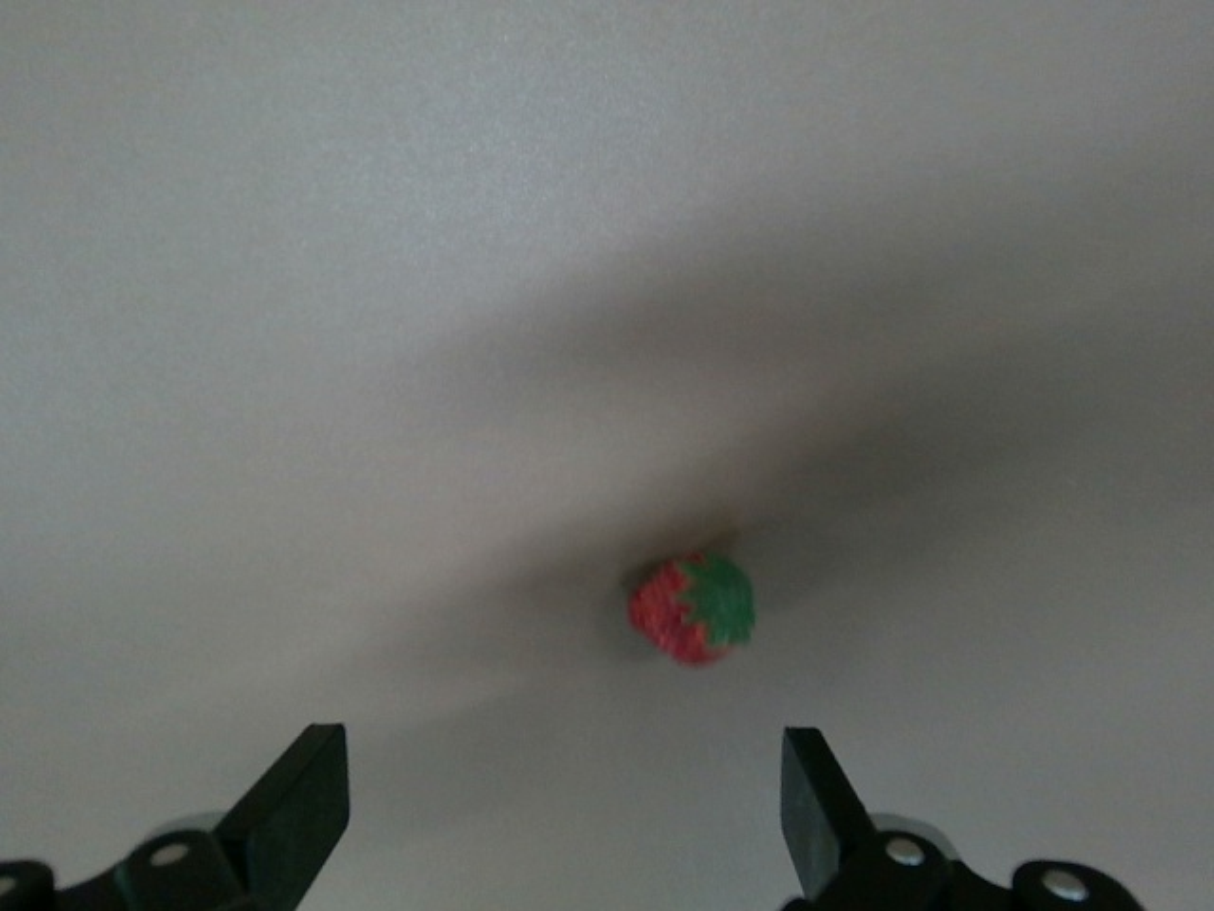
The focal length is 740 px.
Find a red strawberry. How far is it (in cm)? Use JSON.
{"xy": [693, 606], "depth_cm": 20.1}
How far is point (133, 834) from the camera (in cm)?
25.8
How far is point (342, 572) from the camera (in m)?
0.226
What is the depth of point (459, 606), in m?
0.228
